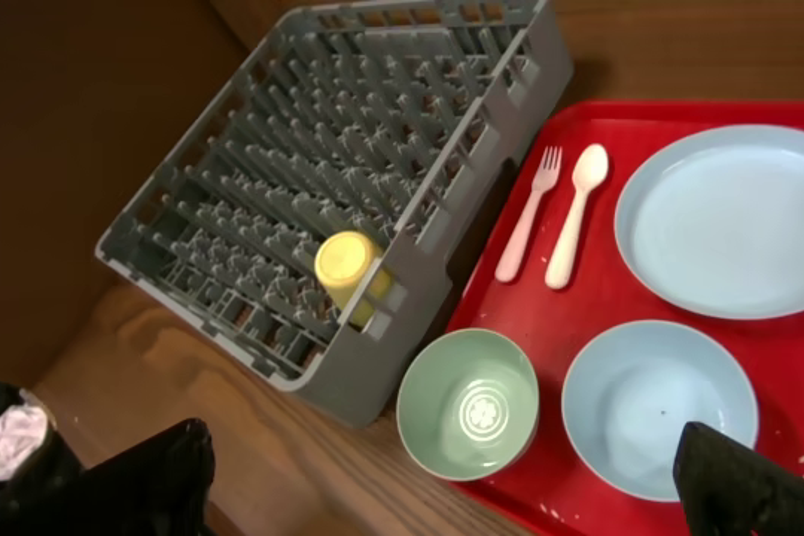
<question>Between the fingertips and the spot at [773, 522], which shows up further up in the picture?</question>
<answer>the fingertips</answer>
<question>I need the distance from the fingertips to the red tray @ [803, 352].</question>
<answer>approx. 34.7cm</answer>
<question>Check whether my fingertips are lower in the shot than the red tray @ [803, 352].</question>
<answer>yes</answer>
